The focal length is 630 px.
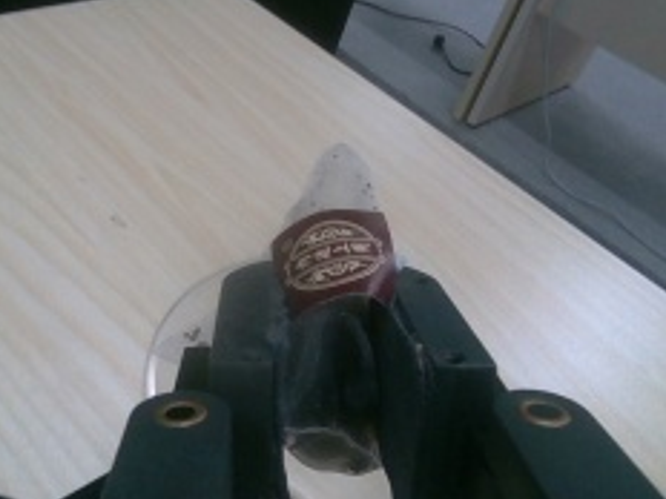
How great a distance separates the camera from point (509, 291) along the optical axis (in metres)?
0.30

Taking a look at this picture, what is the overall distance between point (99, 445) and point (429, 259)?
6.70 inches

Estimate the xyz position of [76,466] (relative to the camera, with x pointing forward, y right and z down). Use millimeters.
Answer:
(188, -81, 69)

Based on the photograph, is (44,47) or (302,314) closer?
(302,314)

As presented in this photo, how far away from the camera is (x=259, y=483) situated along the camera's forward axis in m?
0.07

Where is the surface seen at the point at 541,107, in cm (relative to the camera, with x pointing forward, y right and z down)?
(178.3, 56.1, -38.7)

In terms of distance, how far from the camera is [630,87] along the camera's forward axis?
1976 mm

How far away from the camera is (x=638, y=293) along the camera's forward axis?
1.057 ft

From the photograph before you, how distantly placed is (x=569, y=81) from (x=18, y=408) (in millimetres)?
1887

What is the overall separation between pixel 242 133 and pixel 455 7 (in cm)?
188.4

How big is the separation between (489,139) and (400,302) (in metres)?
1.60

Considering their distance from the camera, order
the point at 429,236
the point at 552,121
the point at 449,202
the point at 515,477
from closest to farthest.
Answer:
the point at 515,477
the point at 429,236
the point at 449,202
the point at 552,121

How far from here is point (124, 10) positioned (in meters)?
0.39

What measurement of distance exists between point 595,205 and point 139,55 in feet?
4.55

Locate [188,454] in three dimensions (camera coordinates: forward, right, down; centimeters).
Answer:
(6.1, -1.5, 2.1)

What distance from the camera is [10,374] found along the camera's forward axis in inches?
7.99

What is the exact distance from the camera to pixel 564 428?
0.07 meters

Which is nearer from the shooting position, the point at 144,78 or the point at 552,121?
the point at 144,78

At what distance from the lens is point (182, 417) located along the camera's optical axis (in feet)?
0.23

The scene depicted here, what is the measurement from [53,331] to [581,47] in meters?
1.76

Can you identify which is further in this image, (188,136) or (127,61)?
(127,61)

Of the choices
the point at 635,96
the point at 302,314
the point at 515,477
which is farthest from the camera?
the point at 635,96

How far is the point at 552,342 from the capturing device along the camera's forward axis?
0.28 metres
